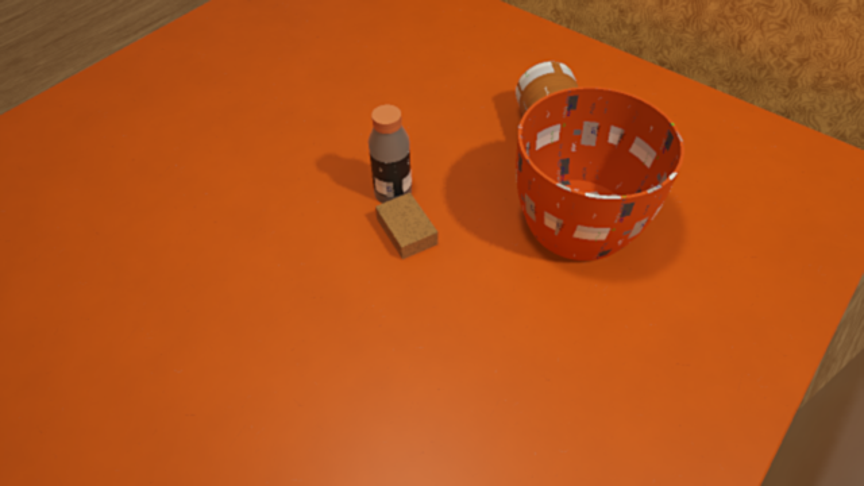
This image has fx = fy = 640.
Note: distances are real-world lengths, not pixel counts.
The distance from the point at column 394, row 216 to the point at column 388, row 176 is 45 millimetres.
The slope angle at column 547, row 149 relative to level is 79 deg.
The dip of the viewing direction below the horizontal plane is 52 deg.
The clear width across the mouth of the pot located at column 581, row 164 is 152 millimetres.
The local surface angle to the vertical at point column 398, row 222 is 90 deg.
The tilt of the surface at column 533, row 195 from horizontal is 86 deg.
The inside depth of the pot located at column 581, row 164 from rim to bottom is 116 millimetres.
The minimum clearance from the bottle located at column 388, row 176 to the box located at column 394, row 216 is 7 millimetres.
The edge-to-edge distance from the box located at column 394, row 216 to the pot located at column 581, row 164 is 92 millimetres.
